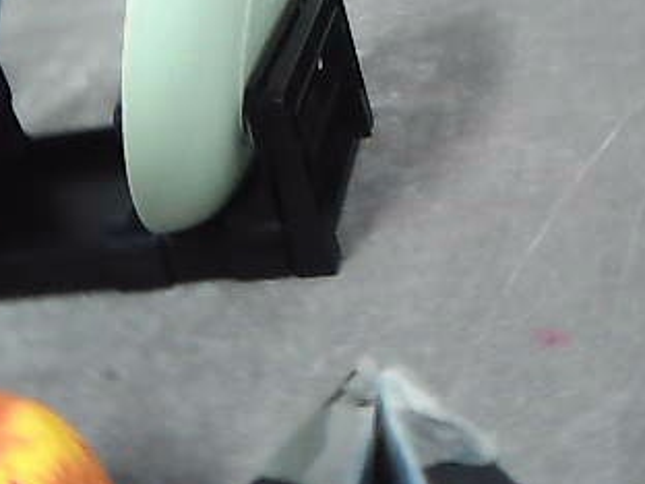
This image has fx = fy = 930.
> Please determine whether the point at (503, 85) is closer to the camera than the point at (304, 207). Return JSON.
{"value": false}
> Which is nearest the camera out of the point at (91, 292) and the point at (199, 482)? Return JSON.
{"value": "point at (199, 482)"}
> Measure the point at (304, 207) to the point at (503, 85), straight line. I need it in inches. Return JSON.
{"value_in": 6.0}
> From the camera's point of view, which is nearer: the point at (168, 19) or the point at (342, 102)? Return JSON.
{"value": "point at (168, 19)"}
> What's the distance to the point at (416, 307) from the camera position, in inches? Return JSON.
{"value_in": 13.2}
